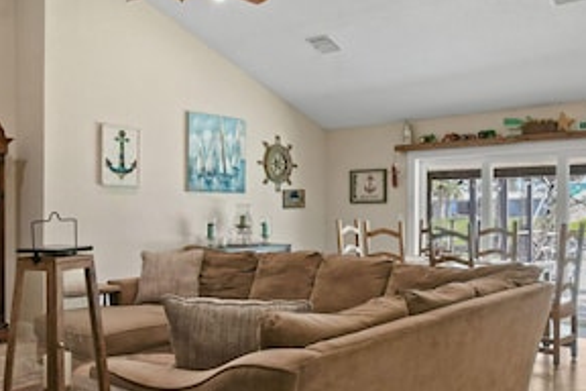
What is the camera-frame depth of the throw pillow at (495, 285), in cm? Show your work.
Edge pixels: (472, 288), (516, 281)
Actual size parallel to the image plane ≈ 22.1 cm
Apparent size = √((516 − 472)² + (288 − 281)²) = 45 px
Focal length ≈ 590 px
Distance from the camera = focal length × actual size / apparent size = 590 × 22.1 / 45 = 289.8 cm
